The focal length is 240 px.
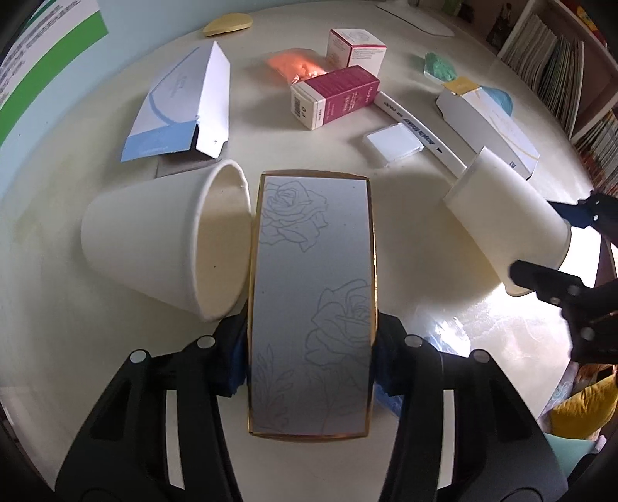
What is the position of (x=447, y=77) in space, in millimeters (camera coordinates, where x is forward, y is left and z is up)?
(200, -167, 200)

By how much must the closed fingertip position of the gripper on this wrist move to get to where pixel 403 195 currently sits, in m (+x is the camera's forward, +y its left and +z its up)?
(0.023, -0.065, 0.067)

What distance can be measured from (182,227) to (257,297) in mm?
36

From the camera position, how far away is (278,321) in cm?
7.9

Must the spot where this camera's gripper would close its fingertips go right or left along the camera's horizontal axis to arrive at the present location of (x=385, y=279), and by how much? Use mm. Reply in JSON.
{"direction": "right", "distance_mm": 45}

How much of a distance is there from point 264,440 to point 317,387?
81 mm

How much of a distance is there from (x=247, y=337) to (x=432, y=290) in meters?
0.12

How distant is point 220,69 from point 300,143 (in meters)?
0.10

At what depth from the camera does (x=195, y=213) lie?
75 mm

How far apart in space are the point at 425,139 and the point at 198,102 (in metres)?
0.17

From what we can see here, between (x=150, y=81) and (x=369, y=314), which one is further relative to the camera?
(x=150, y=81)

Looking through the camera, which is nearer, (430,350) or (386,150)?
(430,350)

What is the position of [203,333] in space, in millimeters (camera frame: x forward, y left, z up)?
(121, 62, -53)

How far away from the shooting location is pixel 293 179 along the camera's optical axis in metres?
0.09

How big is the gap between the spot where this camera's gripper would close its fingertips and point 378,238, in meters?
0.06

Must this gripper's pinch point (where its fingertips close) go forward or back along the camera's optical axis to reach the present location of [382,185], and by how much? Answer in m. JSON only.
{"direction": "forward", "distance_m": 0.024}

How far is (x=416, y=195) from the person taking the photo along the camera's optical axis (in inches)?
6.07

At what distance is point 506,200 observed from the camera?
101 mm

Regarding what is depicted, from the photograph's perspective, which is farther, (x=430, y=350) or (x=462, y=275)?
(x=462, y=275)

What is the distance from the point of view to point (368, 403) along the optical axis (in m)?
0.07

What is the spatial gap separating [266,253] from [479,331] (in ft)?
0.51

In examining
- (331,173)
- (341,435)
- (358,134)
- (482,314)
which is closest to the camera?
(341,435)

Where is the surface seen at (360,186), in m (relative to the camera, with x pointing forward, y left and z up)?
(0.095, -0.021, 0.023)

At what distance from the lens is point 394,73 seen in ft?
0.65

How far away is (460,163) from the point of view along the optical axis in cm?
15.5

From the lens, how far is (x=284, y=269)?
8.5cm

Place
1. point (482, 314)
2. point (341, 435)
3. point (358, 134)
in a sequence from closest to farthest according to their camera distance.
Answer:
point (341, 435), point (482, 314), point (358, 134)
